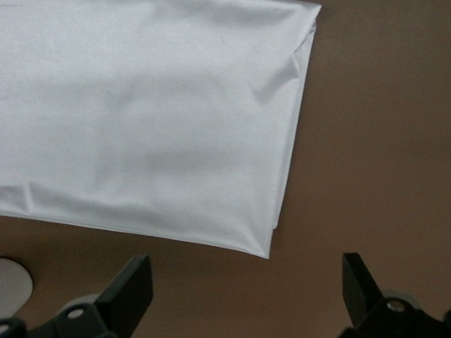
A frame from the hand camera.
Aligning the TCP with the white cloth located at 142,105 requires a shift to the left.
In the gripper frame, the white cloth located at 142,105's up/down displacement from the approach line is 7 centimeters up.
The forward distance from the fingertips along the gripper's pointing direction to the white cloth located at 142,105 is 28 centimeters.
